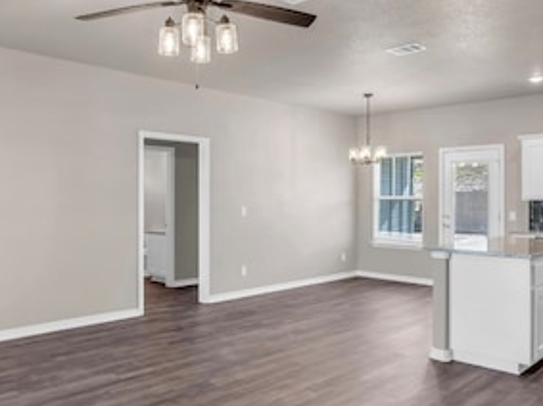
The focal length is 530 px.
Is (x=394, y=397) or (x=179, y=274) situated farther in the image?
(x=179, y=274)

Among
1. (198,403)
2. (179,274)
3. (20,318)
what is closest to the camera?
(198,403)

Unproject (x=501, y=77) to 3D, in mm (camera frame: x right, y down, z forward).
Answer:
(2697, -1483, 6422)

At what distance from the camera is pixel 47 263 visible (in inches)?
212

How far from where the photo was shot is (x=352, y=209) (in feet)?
31.0

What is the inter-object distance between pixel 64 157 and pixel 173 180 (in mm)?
2752

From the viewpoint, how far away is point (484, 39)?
4901 mm

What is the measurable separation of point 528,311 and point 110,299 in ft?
13.8

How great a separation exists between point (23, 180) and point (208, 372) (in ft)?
8.91

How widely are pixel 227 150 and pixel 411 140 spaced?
3258mm

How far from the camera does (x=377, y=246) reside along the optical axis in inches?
363

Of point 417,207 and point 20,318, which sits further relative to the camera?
point 417,207

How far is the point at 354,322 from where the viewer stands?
19.7 ft

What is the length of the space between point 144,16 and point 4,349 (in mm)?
3272

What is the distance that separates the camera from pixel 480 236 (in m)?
8.08

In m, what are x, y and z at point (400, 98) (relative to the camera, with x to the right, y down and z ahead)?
(1.83, -1.51, 7.77)

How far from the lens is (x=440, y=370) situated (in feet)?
14.6

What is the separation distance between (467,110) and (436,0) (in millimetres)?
4560

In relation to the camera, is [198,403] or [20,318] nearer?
[198,403]

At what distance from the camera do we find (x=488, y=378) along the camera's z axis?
14.0 feet

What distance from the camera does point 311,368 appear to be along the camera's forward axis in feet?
14.5

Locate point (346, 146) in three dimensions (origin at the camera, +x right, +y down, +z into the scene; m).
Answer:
(1.28, -0.99, 9.34)

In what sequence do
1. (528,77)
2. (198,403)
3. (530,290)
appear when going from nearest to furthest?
(198,403)
(530,290)
(528,77)
